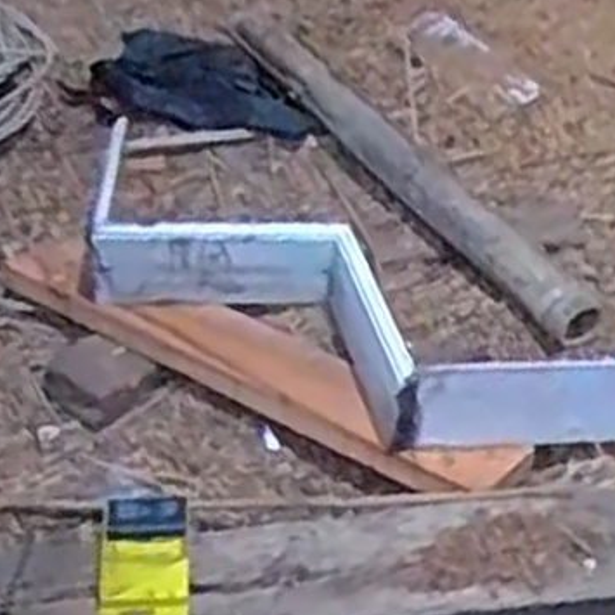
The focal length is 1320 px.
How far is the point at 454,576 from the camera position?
106.9 cm

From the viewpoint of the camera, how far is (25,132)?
1.624m

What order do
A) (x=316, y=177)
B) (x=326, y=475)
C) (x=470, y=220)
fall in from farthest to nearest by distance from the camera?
(x=316, y=177) > (x=470, y=220) > (x=326, y=475)

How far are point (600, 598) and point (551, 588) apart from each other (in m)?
0.039

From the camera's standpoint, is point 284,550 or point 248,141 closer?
point 284,550

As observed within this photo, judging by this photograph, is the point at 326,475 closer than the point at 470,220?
Yes

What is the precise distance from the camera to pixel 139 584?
106.7cm

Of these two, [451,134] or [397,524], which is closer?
[397,524]

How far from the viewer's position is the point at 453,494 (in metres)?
1.141

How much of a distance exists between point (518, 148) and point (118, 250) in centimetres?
52.1

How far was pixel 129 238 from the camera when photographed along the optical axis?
1342mm

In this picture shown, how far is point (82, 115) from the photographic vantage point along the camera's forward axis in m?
1.610

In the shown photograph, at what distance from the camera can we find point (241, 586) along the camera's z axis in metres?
1.069

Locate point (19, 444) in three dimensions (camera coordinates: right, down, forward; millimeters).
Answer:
(-285, 136, 1296)

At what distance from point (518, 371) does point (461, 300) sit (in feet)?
0.763

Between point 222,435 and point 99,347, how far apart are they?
175 mm

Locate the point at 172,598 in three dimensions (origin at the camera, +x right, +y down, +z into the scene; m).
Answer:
(-0.109, 0.236, 1.058)

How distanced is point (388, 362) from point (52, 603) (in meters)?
0.354

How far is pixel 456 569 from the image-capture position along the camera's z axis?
3.522 ft

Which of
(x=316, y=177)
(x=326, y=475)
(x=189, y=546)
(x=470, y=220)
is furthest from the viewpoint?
(x=316, y=177)

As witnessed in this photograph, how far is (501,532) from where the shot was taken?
3.623ft

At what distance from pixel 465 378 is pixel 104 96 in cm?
68.6

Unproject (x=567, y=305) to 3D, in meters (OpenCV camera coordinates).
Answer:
(0.253, -0.001, 1.302)
